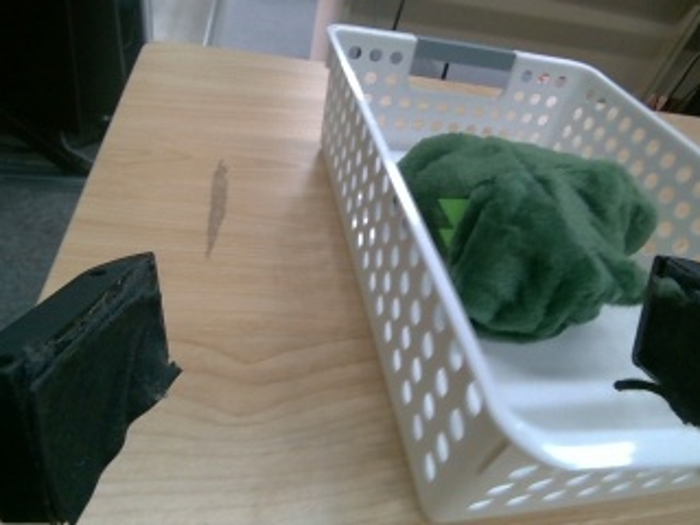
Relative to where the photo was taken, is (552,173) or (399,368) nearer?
(399,368)

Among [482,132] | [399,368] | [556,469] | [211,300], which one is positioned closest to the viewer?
[556,469]

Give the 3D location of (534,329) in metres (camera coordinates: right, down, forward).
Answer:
(0.090, 0.033, 0.231)

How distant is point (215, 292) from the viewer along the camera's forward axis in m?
0.235

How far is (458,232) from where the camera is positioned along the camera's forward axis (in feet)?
0.810

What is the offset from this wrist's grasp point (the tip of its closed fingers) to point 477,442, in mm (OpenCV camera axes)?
(27, 50, 24)

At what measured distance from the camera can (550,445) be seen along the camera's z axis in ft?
0.398

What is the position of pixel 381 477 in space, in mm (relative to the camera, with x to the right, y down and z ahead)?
(12, 84, 184)

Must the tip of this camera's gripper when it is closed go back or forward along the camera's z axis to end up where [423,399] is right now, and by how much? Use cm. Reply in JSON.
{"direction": "forward", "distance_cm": 6.2}

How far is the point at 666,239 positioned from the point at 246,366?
10.28 inches

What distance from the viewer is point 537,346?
0.249 meters

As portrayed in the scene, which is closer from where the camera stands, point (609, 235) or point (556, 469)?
point (556, 469)

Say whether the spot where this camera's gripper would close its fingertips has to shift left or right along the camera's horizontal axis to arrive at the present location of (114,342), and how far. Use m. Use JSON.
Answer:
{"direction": "left", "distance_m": 0.046}

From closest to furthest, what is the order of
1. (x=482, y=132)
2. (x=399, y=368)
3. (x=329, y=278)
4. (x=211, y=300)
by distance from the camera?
(x=399, y=368)
(x=211, y=300)
(x=329, y=278)
(x=482, y=132)

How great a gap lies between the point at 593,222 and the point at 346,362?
0.456 ft

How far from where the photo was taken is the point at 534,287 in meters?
0.217

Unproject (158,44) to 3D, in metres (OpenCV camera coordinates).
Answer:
(-0.173, -0.197, 0.427)

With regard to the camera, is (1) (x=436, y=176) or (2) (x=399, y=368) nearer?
(2) (x=399, y=368)

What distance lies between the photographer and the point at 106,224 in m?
0.252

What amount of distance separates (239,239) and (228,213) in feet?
0.075

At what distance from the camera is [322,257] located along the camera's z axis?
10.57 inches

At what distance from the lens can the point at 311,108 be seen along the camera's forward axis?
397 millimetres

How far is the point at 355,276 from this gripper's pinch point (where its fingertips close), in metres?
0.151

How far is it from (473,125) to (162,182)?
0.232 metres

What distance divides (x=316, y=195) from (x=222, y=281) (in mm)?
96

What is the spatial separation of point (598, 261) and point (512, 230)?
0.039m

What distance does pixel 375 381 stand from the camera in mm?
216
